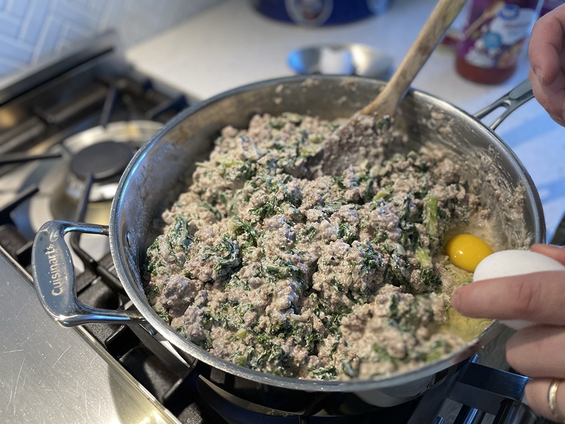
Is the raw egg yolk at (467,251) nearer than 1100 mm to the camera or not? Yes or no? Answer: yes
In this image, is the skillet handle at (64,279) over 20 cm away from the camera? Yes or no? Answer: yes
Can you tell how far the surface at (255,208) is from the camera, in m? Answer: ~0.446 m
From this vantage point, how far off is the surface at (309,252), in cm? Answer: ~41.2 cm
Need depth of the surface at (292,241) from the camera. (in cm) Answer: ~41.7 cm
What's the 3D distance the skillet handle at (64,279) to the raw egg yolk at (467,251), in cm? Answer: ~28.1 cm
